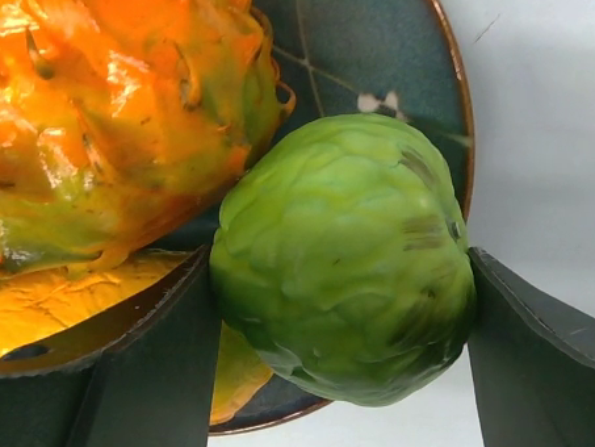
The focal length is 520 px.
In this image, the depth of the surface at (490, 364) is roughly 11 centimetres.
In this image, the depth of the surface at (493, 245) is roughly 19 centimetres.
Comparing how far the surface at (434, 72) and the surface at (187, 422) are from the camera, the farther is the surface at (434, 72).
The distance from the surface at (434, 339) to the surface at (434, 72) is 9 centimetres.
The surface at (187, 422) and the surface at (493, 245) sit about 13 centimetres from each other.
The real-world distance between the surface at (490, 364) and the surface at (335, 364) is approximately 3 centimetres.
